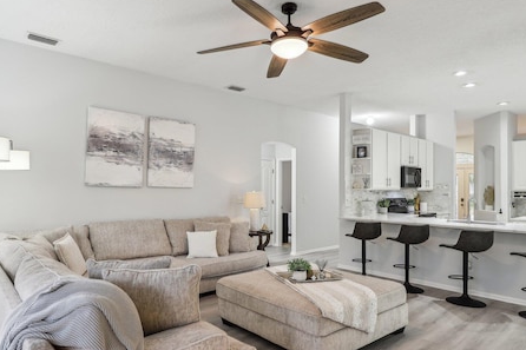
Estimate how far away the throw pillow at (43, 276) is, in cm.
192.5
